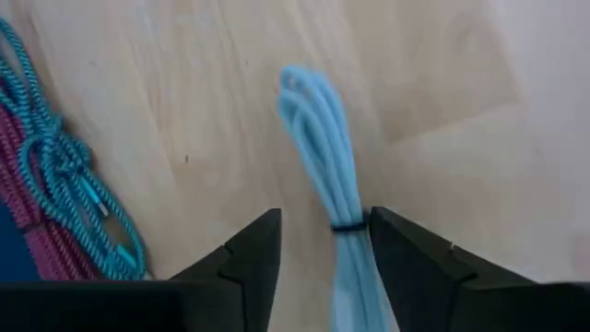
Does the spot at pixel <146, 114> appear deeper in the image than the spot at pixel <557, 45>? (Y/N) Y
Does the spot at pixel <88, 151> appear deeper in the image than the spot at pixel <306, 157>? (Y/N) Y
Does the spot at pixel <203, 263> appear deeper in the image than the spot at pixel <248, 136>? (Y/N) N
